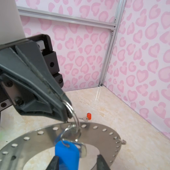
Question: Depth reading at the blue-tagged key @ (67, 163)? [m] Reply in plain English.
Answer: Its depth is about 0.092 meters.

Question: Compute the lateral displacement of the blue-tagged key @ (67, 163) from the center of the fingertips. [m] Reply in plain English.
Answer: 0.007 meters to the left or so.

